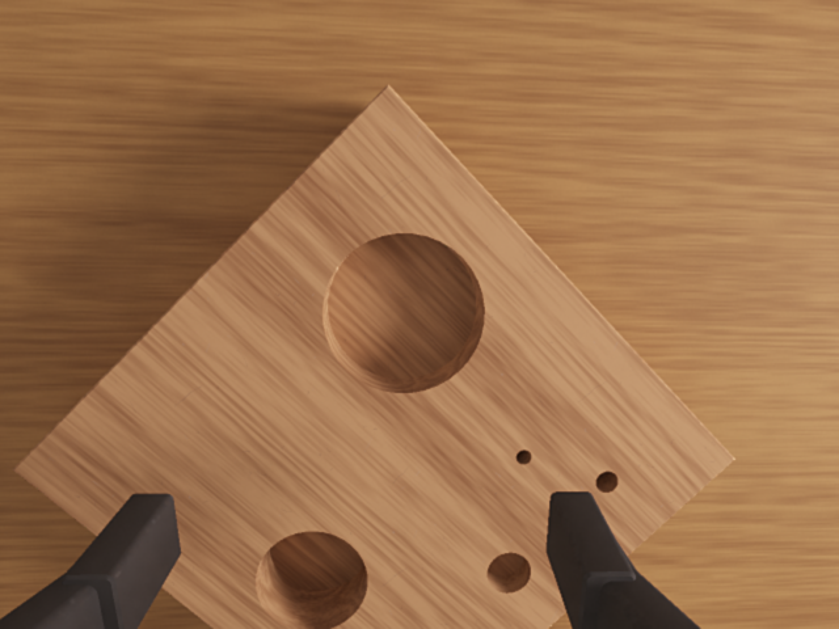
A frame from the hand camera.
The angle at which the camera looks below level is 80 deg.
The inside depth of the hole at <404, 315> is 0.5 in.
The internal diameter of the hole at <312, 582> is 1.2 in.
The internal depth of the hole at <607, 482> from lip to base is 0.3 in.
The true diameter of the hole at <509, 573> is 0.5 in.
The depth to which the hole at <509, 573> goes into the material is 0.3 in.
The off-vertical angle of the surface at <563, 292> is 90 deg.
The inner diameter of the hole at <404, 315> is 1.6 in.
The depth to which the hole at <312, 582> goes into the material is 0.7 in.
